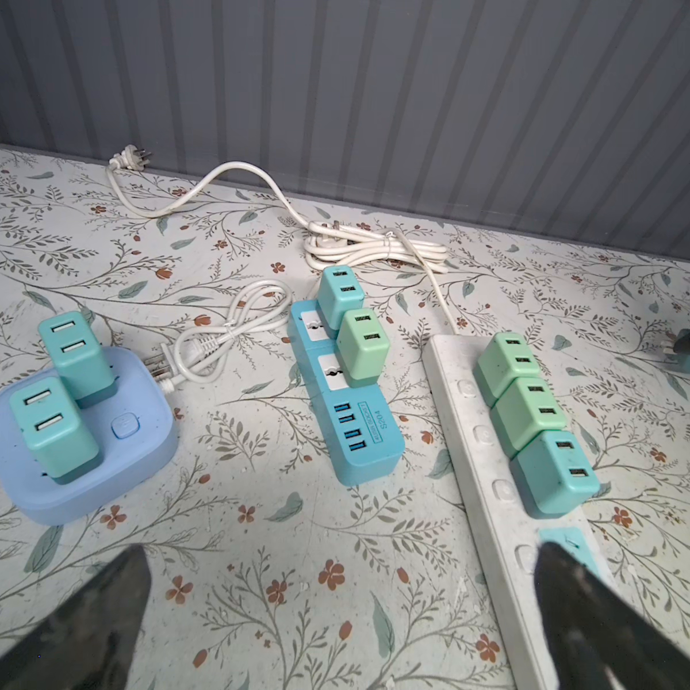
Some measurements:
Suppose the photo is turned upside down. Does the teal plug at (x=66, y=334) end up nearer the bottom than the light blue cube socket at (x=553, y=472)? Format: JSON
Answer: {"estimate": "yes"}
Scanning the photo from top to bottom, which of the teal plug or the light blue cube socket would you reach last? Format: JSON
Answer: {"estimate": "the light blue cube socket"}
Listing the teal plug and the light blue cube socket by position from left to right, someone accidentally reversed the order. Which ended up first, the teal plug or the light blue cube socket? Format: JSON
Answer: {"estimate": "the light blue cube socket"}
If one person said the light blue cube socket is left of the teal plug and another said the teal plug is left of the light blue cube socket, which claim would be right, the second claim or the first claim? Format: JSON
Answer: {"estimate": "the second claim"}
